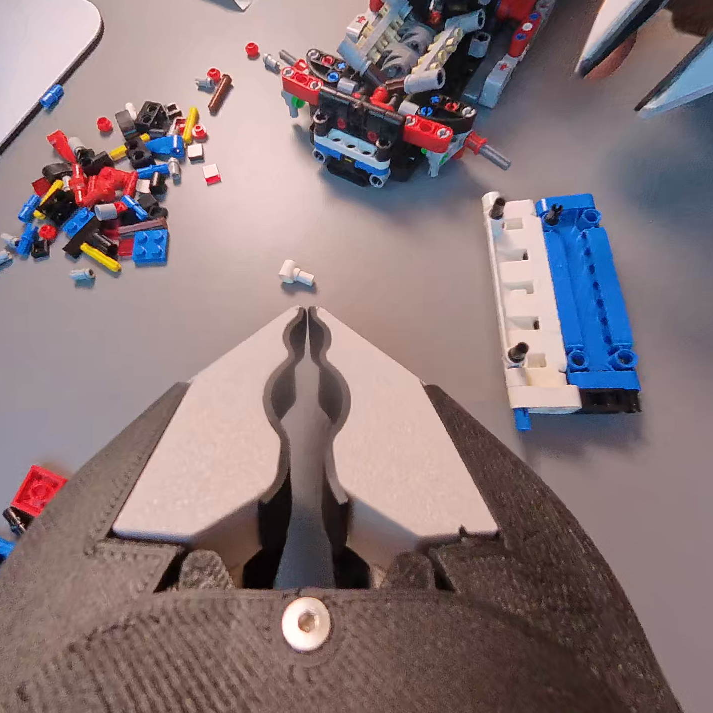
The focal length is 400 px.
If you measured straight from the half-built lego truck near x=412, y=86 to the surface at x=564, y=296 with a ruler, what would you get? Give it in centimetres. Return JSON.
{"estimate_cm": 11.2}
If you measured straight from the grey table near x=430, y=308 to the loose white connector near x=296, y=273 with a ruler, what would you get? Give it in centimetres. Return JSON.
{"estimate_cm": 6.2}
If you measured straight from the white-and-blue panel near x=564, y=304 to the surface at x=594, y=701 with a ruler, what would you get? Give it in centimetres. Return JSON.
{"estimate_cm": 15.3}
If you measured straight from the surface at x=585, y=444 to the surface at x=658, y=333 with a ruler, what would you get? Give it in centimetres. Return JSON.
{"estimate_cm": 5.8}
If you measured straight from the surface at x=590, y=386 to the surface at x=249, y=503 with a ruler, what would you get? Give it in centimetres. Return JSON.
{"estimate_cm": 14.2}
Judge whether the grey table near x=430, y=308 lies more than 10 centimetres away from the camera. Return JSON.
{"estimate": true}
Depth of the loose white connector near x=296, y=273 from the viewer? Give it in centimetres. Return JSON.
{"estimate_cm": 17.9}
